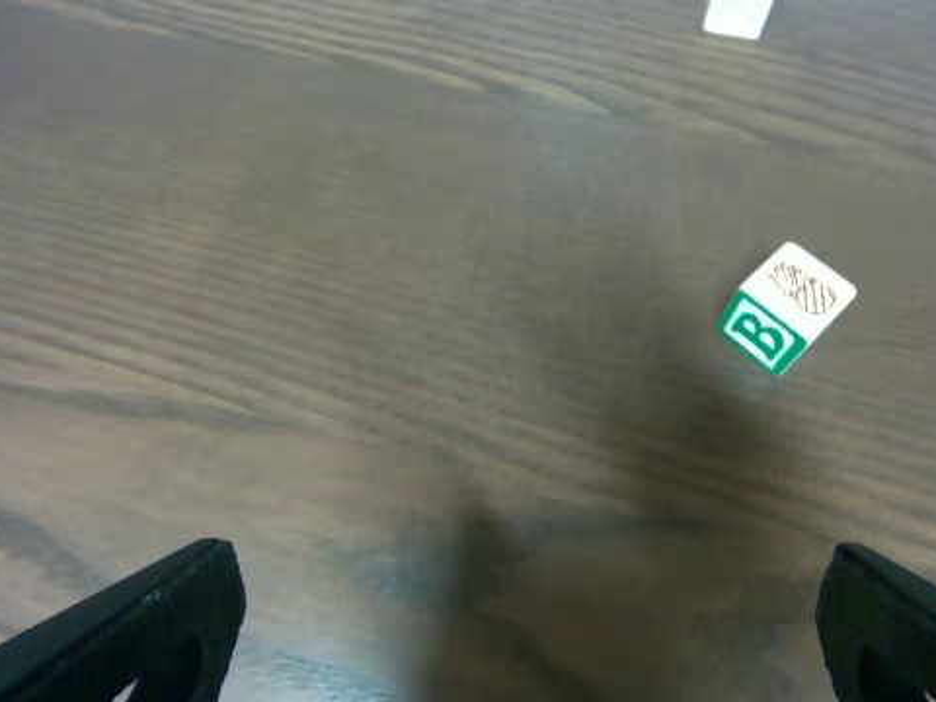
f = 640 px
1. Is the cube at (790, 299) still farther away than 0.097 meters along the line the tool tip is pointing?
Yes
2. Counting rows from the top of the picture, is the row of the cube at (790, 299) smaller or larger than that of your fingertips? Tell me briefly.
The row number is smaller for the cube at (790, 299).
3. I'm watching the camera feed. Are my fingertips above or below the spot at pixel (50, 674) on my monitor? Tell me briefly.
In the photo, the fingertips are above the spot at pixel (50, 674).
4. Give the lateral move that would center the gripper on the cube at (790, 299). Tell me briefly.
About 0.091 meters to the right.
